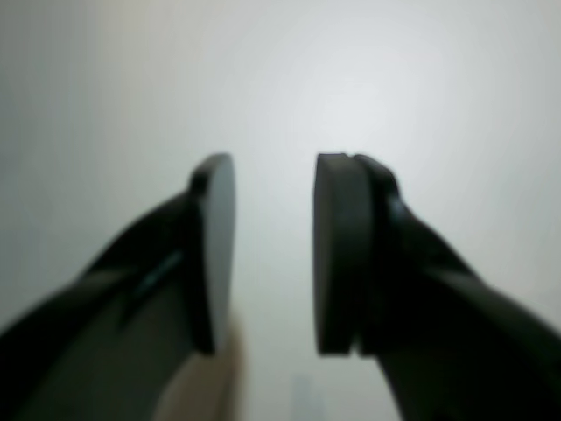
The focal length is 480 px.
As far as I can tell, pixel (483, 45) is 8.3 inches from the camera.
From the viewpoint of this photo, pixel (481, 212) is 7.4 inches away.
From the camera's viewpoint, the farther of pixel (15, 258) and pixel (208, 88) is pixel (208, 88).
